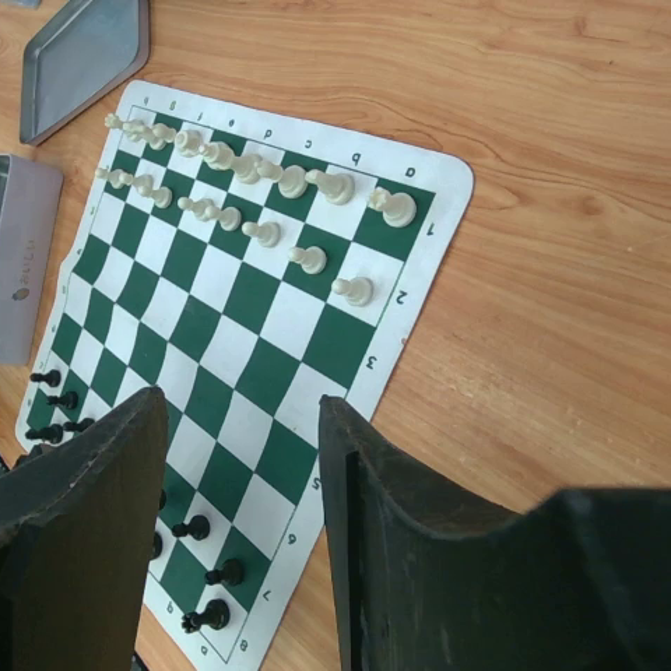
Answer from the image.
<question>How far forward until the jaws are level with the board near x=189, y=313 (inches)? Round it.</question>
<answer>roughly 8 inches</answer>
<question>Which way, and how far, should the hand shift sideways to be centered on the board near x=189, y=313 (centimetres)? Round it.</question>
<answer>left by 5 centimetres</answer>
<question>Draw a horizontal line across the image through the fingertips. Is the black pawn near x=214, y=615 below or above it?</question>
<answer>below</answer>
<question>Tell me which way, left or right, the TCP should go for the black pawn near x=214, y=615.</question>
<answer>left</answer>
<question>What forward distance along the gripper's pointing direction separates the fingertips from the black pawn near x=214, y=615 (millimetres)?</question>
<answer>roughly 17 millimetres</answer>
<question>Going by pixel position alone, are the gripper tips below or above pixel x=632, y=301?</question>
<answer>below</answer>
